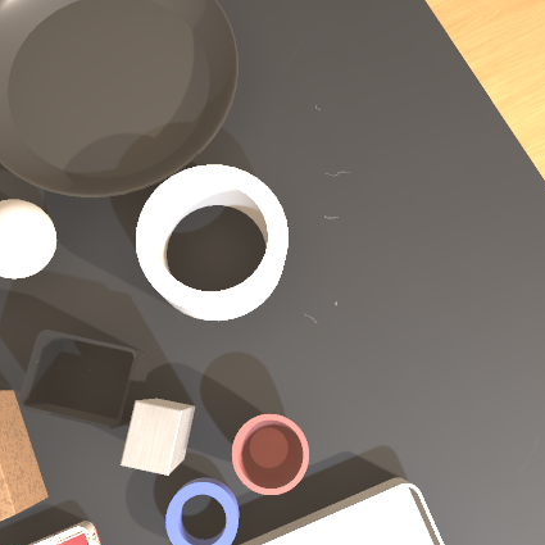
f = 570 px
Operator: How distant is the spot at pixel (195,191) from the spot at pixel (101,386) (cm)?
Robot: 16 cm.
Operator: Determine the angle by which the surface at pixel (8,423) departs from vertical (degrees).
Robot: 0°.
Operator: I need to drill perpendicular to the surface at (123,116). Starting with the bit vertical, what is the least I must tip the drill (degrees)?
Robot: 0°.
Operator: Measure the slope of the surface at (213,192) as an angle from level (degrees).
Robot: 90°.
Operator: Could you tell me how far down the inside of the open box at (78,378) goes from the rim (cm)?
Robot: 5 cm.
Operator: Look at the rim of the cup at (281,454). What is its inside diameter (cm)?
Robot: 4 cm.
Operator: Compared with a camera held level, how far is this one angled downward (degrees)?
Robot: 78°.
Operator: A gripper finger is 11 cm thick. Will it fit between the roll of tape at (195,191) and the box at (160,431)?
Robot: No.
